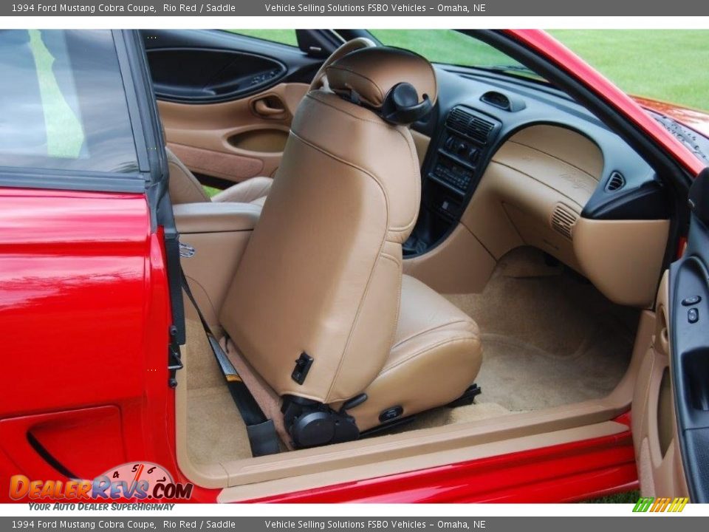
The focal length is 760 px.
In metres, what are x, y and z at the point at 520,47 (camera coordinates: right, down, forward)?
(0.37, -0.48, 1.67)

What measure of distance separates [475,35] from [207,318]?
3.92 ft

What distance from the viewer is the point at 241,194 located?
295cm

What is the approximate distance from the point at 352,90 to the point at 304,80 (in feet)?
6.64

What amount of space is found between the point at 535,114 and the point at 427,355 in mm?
1135

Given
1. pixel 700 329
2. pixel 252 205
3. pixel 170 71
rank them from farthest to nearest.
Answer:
pixel 170 71, pixel 252 205, pixel 700 329

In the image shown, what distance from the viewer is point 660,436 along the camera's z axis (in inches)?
72.2

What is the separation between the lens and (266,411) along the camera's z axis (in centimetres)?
201

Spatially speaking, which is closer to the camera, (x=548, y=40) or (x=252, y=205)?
(x=548, y=40)

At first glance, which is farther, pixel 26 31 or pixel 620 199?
pixel 620 199

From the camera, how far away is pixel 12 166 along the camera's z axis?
52.1 inches

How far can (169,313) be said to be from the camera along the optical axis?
1446 mm

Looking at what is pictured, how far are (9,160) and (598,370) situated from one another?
7.22 feet

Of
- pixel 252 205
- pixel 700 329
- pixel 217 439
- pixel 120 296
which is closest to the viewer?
pixel 120 296

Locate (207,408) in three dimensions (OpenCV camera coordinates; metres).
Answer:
(-0.41, 0.40, 2.11)

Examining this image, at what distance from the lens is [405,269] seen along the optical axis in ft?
9.82

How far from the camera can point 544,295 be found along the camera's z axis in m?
3.04

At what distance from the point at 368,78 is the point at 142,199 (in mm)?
661

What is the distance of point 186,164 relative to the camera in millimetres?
3793

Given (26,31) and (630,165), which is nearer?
(26,31)

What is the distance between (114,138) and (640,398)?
1.45 m

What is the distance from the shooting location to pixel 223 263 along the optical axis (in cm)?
229

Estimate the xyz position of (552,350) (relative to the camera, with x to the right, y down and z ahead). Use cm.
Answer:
(77, 33, 296)
